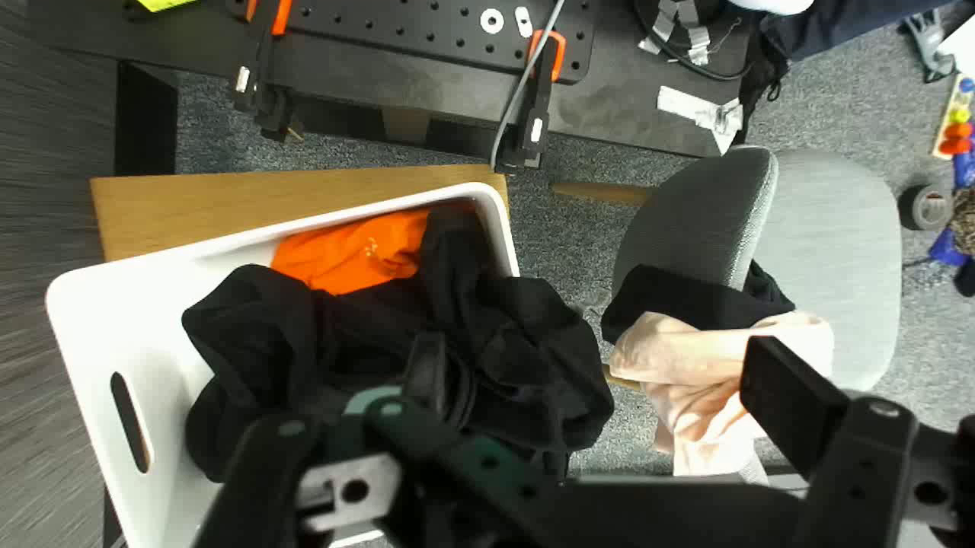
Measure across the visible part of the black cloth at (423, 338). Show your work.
Real size ≈ 37.8 cm
Opposite edges: (199, 351), (591, 330)
Size in pixels = √((591 − 199)² + (351 − 330)²) = 393 px
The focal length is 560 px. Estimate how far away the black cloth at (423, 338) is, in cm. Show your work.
Depth = focal length × real size ÷ size in pixels = 560 × 37.8 ÷ 393 = 53.9 cm
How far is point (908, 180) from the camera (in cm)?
148.1
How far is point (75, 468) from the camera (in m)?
0.899
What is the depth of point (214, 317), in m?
0.555
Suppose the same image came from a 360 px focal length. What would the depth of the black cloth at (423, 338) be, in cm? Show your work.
Depth = focal length × real size ÷ size in pixels = 360 × 37.8 ÷ 393 = 34.6 cm
